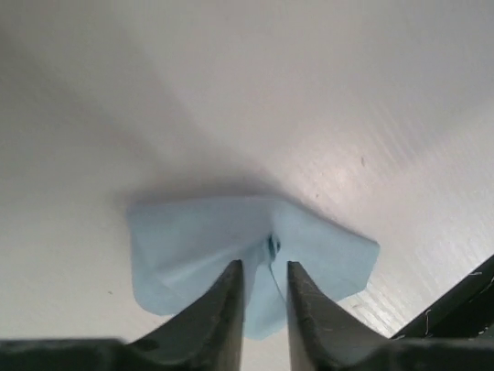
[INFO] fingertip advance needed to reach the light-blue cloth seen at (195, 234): 3 centimeters
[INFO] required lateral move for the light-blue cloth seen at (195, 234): Left
